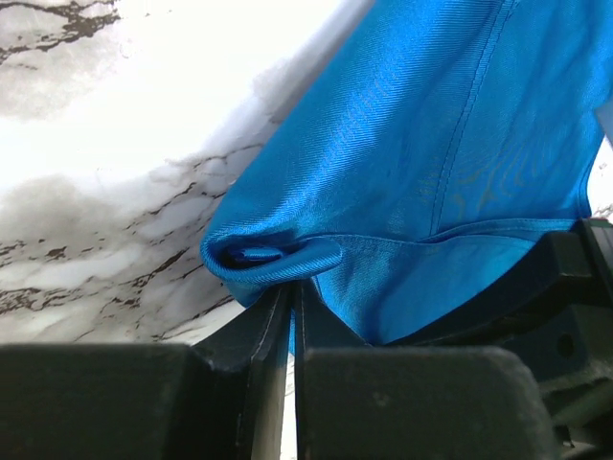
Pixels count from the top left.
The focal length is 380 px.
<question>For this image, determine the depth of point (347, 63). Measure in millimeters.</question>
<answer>126 millimeters</answer>
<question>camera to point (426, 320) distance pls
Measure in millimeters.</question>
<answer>208 millimeters</answer>
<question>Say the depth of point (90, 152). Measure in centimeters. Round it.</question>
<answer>10 centimeters</answer>
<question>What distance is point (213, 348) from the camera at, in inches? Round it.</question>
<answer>3 inches</answer>
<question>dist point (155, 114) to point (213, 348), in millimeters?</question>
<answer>69 millimeters</answer>
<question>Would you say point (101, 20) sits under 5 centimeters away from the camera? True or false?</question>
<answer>false</answer>
